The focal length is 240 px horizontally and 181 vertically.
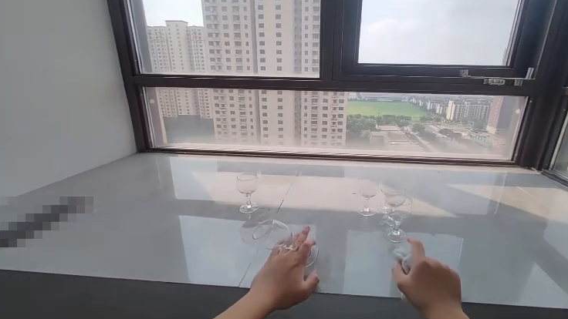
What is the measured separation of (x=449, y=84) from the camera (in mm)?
862

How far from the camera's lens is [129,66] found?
3.565ft

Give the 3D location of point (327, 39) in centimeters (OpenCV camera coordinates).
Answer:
(15.4, -59.4, 78.4)

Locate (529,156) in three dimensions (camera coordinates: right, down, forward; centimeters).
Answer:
(104.6, 0.5, 87.4)

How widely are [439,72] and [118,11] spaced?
4.351 feet

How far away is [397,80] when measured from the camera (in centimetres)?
91.1

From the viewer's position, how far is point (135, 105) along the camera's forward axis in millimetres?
1212

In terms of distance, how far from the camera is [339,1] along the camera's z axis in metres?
0.707

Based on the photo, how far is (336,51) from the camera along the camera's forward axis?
811 millimetres

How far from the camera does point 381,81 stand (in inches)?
35.54

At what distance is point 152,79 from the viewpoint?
1143mm

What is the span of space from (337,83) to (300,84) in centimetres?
24.3

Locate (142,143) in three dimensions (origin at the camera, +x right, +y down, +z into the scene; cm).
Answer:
(-68.2, -12.6, 135.3)

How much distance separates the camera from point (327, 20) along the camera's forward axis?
2.439 feet
